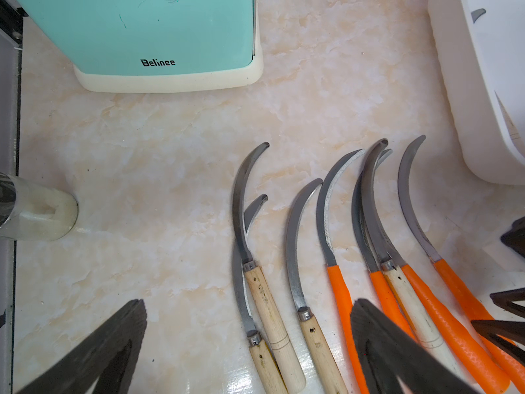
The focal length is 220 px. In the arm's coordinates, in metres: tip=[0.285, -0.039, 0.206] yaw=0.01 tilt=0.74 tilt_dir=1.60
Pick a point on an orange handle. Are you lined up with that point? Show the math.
Orange handle: pixel (477, 311)
Where the gripper would land if lowered vertically: (248, 275)
Gap right in the image: about 0.276 m
Gap up in the image: about -0.042 m
Image right, in the arm's axes = (cos(yaw), sin(yaw)) = (cos(0.01), sin(0.01)) = (1.000, 0.010)
Image up, in the arm's axes = (-sin(yaw), cos(yaw)) = (-0.010, 1.000)
Move = gap right * image right + gap up * image up = 0.276 * (1.000, 0.010) + (-0.042) * (-0.010, 1.000) = (0.276, -0.039) m
Target = tip + move = (0.285, -0.039) + (0.276, -0.039) = (0.561, -0.078) m
Length of the move = sqrt(0.276^2 + (-0.039)^2) = 0.279 m
Lined up (within 0.02 m)? 0.279 >= 0.02, so no
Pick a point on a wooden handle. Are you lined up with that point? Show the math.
Wooden handle: pixel (279, 339)
Where the gripper would land if lowered vertically: (248, 275)
Gap right in the image: about 0.034 m
Gap up in the image: about -0.064 m
Image right, in the arm's axes = (cos(yaw), sin(yaw)) = (cos(0.01), sin(0.01)) = (1.000, 0.010)
Image up, in the arm's axes = (-sin(yaw), cos(yaw)) = (-0.010, 1.000)
Move = gap right * image right + gap up * image up = 0.034 * (1.000, 0.010) + (-0.064) * (-0.010, 1.000) = (0.035, -0.064) m
Target = tip + move = (0.285, -0.039) + (0.035, -0.064) = (0.320, -0.103) m
Length of the move = sqrt(0.035^2 + (-0.064)^2) = 0.073 m
Lined up (within 0.02 m)? 0.073 >= 0.02, so no
